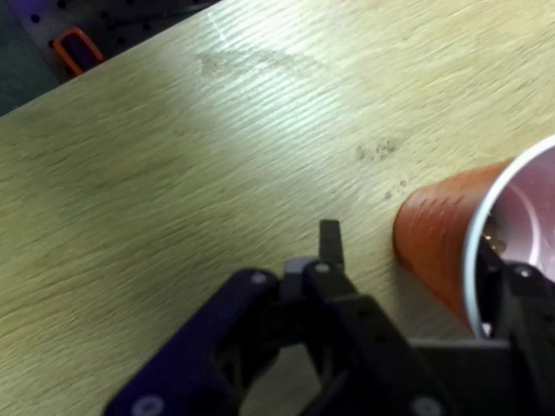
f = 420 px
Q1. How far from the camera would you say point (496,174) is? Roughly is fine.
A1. Around 14cm.

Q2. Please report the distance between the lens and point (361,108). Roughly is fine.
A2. Around 25cm.

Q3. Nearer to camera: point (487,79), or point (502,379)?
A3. It looks like point (502,379) is nearer.

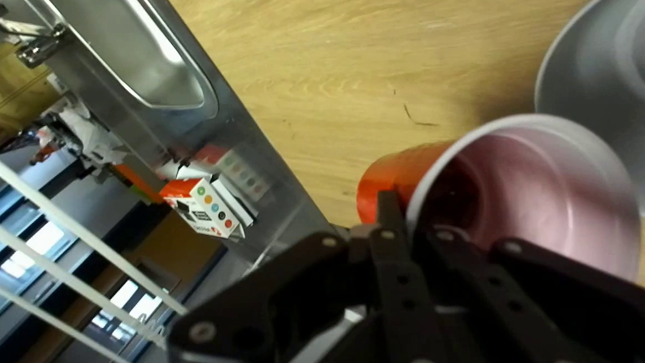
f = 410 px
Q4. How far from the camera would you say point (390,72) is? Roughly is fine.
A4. Around 39cm.

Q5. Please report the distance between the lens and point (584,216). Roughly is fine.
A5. Around 17cm.

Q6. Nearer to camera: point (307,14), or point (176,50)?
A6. It looks like point (307,14) is nearer.

